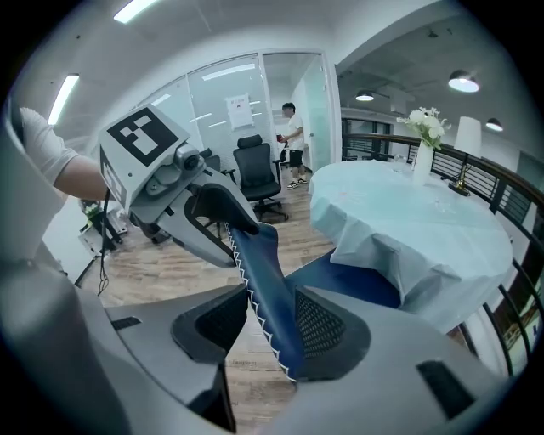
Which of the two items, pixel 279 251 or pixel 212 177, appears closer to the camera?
pixel 212 177

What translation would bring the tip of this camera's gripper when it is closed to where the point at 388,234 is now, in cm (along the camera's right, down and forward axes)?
(23.9, -2.7, 9.7)

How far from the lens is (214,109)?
1.379 m

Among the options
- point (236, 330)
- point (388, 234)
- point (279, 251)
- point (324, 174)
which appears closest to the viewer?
point (236, 330)

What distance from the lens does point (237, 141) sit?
5.396 ft

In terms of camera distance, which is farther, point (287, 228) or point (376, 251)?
point (287, 228)

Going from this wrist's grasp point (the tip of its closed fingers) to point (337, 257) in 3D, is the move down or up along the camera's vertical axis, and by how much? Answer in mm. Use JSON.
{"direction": "down", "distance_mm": 53}

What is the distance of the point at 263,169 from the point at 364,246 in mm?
1608

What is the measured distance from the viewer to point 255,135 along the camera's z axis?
1563mm

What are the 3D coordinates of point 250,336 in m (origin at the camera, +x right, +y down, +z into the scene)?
(-0.143, 0.739, 0.654)

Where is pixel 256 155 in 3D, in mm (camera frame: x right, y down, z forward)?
(-218, -883, 1593)

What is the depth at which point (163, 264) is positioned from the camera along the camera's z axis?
124.6 centimetres

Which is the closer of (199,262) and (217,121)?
(199,262)

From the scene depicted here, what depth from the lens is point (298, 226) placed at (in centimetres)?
149.3

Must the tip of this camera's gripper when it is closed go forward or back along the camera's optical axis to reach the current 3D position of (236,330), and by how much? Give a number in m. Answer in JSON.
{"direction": "back", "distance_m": 0.026}

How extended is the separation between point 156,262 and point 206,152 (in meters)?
1.661

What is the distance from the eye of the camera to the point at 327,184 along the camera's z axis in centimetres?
44.5

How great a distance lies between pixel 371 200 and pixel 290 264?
0.879 meters

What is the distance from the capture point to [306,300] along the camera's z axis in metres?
0.082

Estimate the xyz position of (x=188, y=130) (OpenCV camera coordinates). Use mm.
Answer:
(-1277, -1390, 1490)

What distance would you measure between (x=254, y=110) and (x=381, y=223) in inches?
79.92

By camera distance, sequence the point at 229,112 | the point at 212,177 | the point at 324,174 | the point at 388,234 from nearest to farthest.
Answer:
1. the point at 212,177
2. the point at 388,234
3. the point at 324,174
4. the point at 229,112

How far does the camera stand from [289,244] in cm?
127.7

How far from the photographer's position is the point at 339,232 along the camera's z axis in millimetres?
346

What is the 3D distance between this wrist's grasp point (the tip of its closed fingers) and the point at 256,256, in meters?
0.045

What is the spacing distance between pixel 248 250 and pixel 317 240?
122.6cm

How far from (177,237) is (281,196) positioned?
7.164ft
